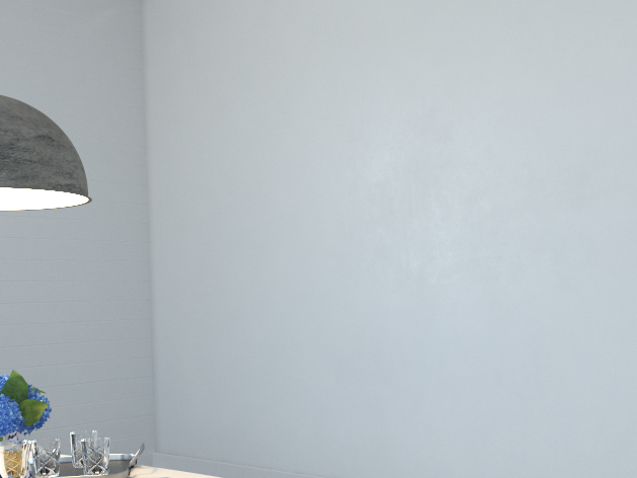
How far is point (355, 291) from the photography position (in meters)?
5.54

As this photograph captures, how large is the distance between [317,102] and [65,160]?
3362 mm

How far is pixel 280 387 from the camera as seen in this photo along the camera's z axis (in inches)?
235

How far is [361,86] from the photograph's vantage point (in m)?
5.57

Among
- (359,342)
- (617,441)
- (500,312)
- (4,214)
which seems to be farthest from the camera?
(4,214)

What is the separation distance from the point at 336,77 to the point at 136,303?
2.42 m

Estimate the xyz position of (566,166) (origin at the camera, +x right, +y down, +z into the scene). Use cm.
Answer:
(127, -37, 462)

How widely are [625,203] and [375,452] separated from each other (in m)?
2.12

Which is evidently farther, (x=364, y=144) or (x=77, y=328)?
(x=77, y=328)

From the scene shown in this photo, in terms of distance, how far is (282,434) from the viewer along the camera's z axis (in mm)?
5938

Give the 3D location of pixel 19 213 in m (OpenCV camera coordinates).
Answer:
(-2.05, -0.17, 6.21)

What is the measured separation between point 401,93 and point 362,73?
13.5 inches

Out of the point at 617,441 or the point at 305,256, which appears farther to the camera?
the point at 305,256

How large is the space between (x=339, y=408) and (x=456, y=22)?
241 cm

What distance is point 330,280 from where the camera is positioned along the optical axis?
568cm

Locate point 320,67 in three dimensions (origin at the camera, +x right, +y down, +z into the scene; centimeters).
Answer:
(1, -109, 580)

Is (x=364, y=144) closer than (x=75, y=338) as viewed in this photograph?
Yes

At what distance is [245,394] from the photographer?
6.19 m

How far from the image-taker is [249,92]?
20.5ft

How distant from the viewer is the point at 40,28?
644cm

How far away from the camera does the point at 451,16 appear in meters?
5.13

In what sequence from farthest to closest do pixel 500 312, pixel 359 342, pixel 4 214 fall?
pixel 4 214 > pixel 359 342 > pixel 500 312

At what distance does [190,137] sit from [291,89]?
105cm
